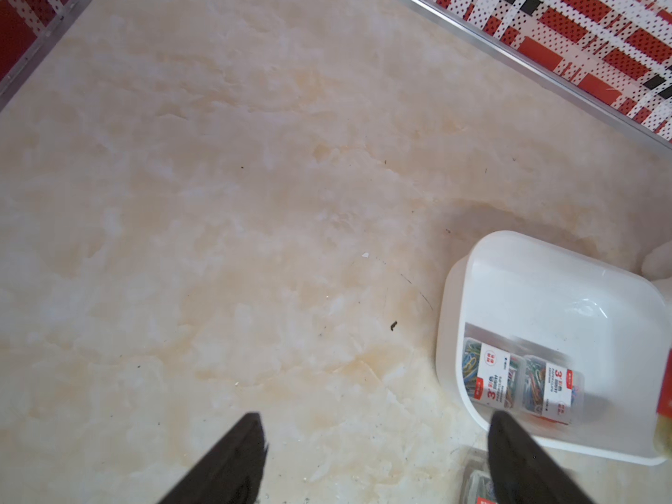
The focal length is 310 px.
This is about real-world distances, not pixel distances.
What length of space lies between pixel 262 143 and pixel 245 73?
75mm

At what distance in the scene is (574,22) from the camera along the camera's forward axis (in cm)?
39.7

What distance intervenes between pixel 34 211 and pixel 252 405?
0.225 m

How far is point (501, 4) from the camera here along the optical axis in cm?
41.5

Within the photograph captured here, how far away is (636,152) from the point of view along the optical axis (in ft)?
1.383

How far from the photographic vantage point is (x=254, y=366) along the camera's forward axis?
10.99 inches

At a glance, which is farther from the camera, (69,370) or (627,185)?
(627,185)

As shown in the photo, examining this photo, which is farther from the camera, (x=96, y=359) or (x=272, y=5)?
(x=272, y=5)

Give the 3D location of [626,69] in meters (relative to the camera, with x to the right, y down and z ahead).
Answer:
(0.434, -0.256, 0.418)

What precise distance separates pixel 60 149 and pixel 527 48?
1.915ft

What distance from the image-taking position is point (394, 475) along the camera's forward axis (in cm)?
27.6

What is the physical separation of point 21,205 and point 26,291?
0.211ft

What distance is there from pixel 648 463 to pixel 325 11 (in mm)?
542

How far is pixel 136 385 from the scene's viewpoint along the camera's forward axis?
264 millimetres

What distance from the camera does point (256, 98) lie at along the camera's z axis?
33.5cm

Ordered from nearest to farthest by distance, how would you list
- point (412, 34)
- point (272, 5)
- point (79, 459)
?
1. point (79, 459)
2. point (272, 5)
3. point (412, 34)

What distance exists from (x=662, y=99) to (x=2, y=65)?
831 mm

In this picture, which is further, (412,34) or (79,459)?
(412,34)

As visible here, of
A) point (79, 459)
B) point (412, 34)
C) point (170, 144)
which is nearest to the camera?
point (79, 459)

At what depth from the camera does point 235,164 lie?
0.316m

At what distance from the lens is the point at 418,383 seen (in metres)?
0.297

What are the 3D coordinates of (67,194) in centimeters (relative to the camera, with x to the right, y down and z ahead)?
(-21.7, -4.5, 28.8)

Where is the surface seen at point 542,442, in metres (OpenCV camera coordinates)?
(0.167, 0.144, 0.236)
